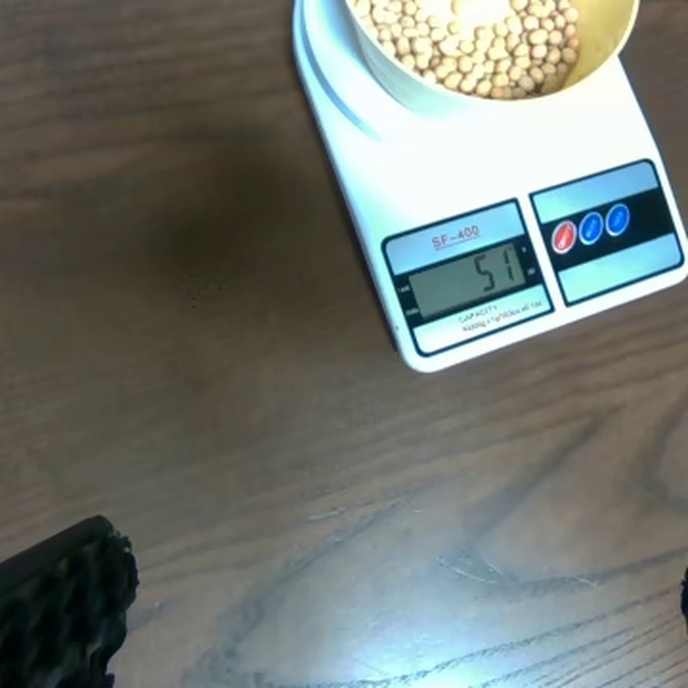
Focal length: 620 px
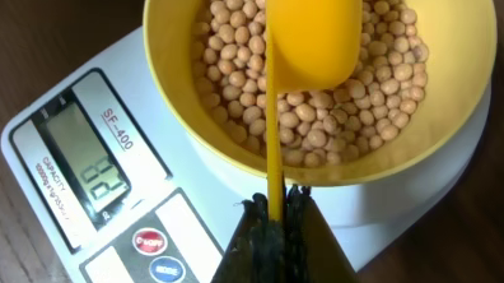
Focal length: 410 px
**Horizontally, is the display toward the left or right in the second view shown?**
left

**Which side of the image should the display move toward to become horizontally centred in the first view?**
left

